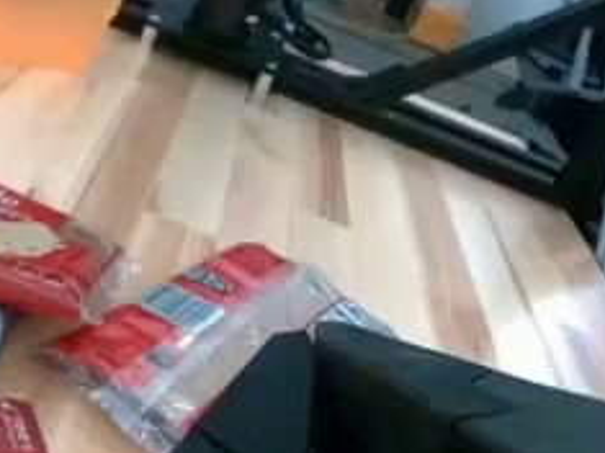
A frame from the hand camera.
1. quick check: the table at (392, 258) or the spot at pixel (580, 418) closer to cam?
The spot at pixel (580, 418) is the nearer one.
